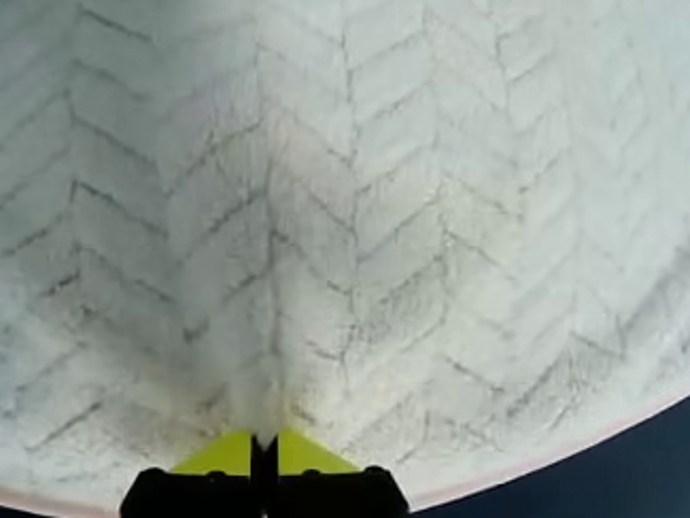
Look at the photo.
The straight-line distance between the spot at [608, 434] and the towel near [219, 132] is 17 centimeters.
From the look of it, the spot at [485, 22] is 13 centimeters from the camera.
From the lens, the towel near [219, 132] is about 11 centimeters away.
A straight line from the spot at [236, 472] to the spot at [576, 514] would be 15 centimeters long.
In the real scene, the spot at [11, 383] and the spot at [141, 330] are separated by 4 centimeters, point to point.
The depth of the spot at [576, 514] exceeds that of the spot at [236, 472] by 6 centimeters.
